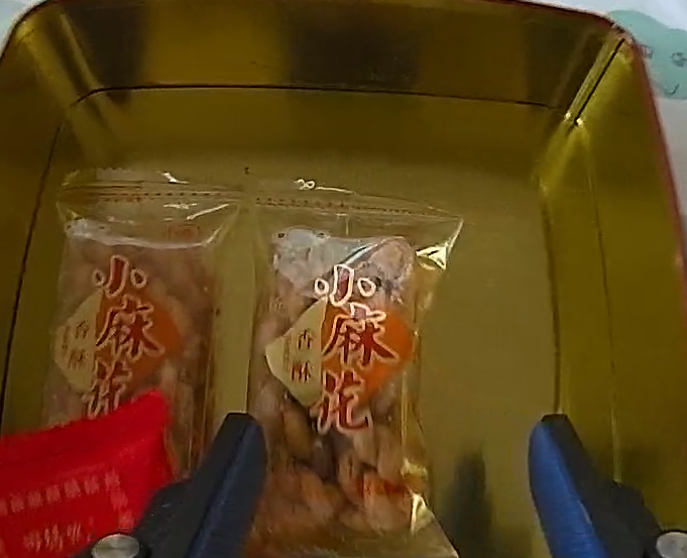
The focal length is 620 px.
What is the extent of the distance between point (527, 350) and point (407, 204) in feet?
0.176

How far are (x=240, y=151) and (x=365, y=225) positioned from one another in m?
0.050

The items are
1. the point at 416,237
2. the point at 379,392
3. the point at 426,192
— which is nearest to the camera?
the point at 379,392

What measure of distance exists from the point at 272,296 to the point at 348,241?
24mm

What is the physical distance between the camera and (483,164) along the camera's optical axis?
187 mm

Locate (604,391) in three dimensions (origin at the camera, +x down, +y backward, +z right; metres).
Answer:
(0.032, -0.161, 0.073)

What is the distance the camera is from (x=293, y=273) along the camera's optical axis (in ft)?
0.509

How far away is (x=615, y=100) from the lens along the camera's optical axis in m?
0.155

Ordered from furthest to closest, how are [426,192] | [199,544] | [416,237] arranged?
[426,192] > [416,237] > [199,544]

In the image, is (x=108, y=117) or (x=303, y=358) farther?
(x=108, y=117)

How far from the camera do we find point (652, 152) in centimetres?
13.6

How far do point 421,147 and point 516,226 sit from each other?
0.038 meters

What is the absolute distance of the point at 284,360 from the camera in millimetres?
145

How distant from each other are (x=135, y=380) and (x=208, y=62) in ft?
0.309

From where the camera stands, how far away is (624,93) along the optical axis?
0.149 m

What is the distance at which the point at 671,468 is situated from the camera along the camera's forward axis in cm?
12.2

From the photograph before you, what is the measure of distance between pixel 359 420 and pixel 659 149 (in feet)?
0.314

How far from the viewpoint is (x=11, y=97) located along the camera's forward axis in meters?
0.149

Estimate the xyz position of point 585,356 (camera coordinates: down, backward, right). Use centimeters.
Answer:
(2.2, -16.6, 6.8)

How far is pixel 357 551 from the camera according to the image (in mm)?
137

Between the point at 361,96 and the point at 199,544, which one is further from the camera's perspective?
the point at 361,96

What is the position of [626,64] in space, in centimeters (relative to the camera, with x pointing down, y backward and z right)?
(-5.7, -14.5, 7.4)

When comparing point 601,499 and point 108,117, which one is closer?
point 601,499
